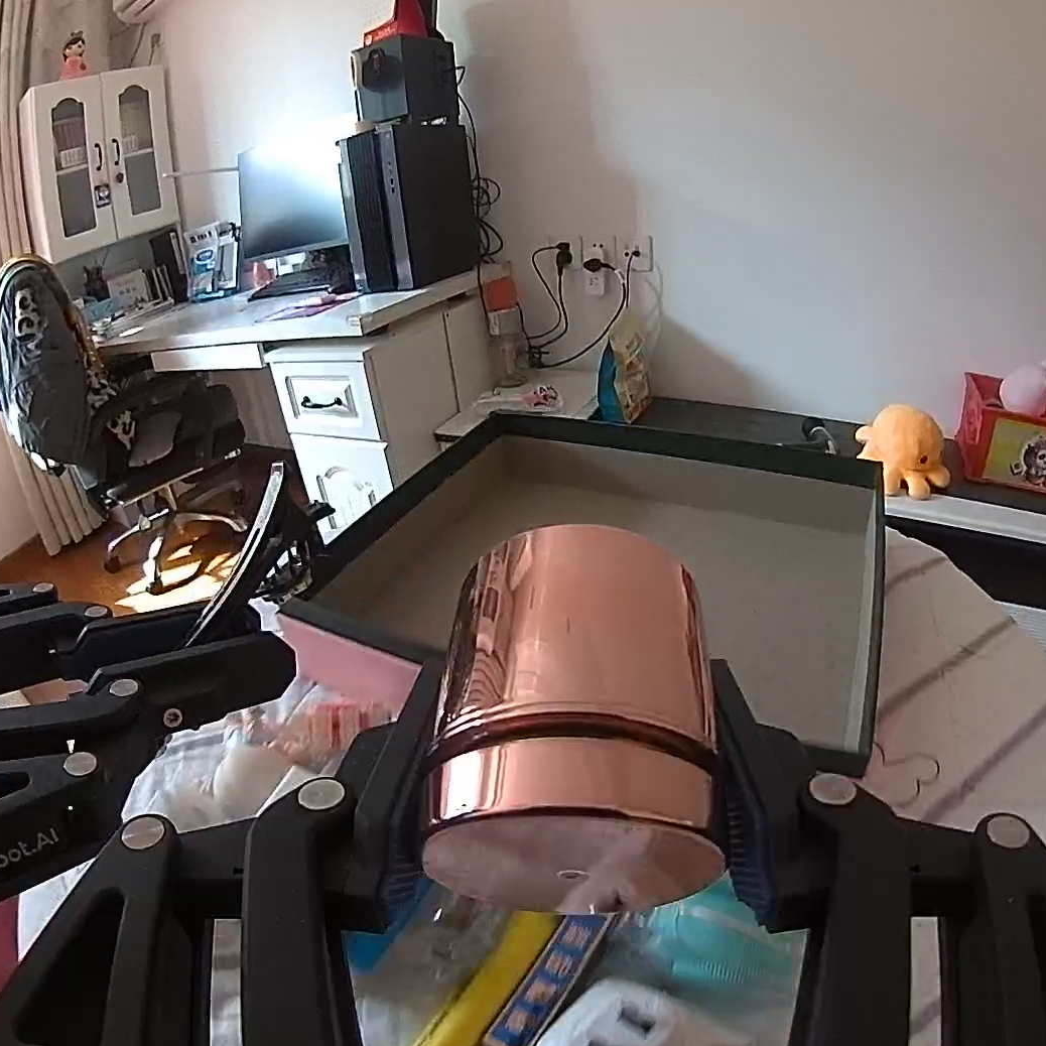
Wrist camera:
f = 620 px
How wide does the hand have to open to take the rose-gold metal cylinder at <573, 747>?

4.2 cm.

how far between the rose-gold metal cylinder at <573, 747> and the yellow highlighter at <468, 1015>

15.0 cm.

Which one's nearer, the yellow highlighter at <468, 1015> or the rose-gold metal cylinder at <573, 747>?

The rose-gold metal cylinder.

